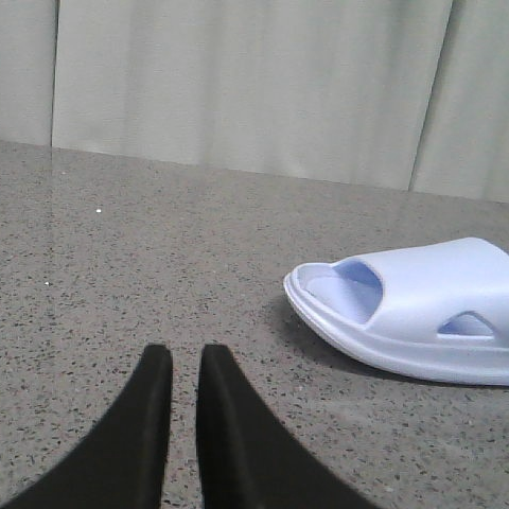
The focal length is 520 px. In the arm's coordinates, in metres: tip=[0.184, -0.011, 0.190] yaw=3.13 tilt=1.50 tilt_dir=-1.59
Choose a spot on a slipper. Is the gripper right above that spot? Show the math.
Slipper: at (436, 312)
Going straight down, the gripper lands: below the image
Error right in the image ≈ 0.138 m
Error up in the image ≈ 0.138 m
Image right, in the arm's axes = (cos(yaw), sin(yaw)) = (cos(3.13), sin(3.13)) = (-1.000, 0.012)
Image up, in the arm's axes = (-sin(yaw), cos(yaw)) = (-0.012, -1.000)
Move = error right × image right + error up × image up = 0.138 × (-1.000, 0.012) + 0.138 × (-0.012, -1.000) = (-0.140, -0.136) m
New position = tip + move = (0.184, -0.011) + (-0.140, -0.136) = (0.044, -0.147) m
Distance to move = √((-0.140)² + (-0.136)²) = 0.195 m
Lined up (within 0.02 m)? 0.195 ≥ 0.02, so no
